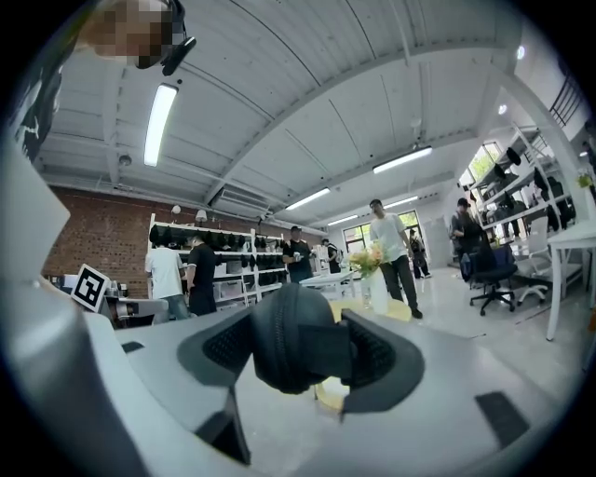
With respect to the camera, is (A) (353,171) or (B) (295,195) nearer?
(A) (353,171)

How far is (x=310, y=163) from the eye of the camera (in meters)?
2.695

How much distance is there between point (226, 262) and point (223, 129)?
2387 millimetres

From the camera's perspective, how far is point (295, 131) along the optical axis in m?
1.904

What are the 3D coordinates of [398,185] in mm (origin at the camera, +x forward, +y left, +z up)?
(3855, -3209, 1732)

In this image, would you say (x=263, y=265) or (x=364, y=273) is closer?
(x=364, y=273)

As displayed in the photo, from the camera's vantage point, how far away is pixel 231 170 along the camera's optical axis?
2.215m

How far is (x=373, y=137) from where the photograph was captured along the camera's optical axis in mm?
2057

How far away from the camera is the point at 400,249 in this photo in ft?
5.759

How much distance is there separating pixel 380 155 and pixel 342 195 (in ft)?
5.839

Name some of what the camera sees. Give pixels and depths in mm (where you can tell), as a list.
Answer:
- table (402, 310): 493 mm
- case (285, 331)

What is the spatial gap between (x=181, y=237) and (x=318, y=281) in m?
2.478

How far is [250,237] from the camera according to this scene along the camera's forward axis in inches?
127.31

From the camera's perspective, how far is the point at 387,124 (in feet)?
5.721

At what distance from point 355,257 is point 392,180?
4.302 meters

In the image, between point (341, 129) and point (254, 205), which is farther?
point (254, 205)

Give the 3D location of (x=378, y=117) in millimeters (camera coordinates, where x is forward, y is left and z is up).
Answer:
(1641, -1260, 1937)

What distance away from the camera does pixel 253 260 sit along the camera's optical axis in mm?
3105
